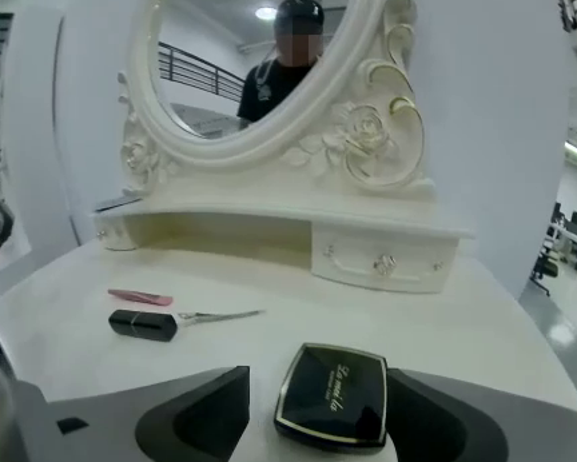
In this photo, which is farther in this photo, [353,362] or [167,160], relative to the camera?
[167,160]

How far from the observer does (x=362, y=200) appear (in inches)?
12.00

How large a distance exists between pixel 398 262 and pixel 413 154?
169mm

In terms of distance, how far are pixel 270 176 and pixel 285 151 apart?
0.163ft

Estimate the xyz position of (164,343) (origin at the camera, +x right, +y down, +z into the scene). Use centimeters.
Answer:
(-11.8, 9.8, 15.7)

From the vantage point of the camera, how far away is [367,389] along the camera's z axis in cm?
9.2

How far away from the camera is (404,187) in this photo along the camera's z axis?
276 mm

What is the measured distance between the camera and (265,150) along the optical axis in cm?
33.5

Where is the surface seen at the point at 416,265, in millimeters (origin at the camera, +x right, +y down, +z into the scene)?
(140, 34, 194)

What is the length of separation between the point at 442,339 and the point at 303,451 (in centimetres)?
15.3

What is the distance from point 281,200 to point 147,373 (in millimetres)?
242

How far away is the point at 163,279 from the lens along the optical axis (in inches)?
10.56

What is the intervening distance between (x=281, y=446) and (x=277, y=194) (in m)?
0.335

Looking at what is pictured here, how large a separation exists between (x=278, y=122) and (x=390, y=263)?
0.872 feet

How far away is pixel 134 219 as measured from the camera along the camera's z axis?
386 millimetres

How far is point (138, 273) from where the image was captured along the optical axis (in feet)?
0.956

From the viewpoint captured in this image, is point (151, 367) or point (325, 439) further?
point (151, 367)

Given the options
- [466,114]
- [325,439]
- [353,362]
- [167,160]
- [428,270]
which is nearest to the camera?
[325,439]

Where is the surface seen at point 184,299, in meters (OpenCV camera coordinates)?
(-0.125, 0.077, 0.223)

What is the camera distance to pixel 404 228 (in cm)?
18.1

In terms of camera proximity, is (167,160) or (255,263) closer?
(255,263)

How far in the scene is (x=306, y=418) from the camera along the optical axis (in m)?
0.081

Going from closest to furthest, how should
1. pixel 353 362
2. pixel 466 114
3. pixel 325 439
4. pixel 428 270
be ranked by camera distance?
pixel 325 439, pixel 353 362, pixel 428 270, pixel 466 114
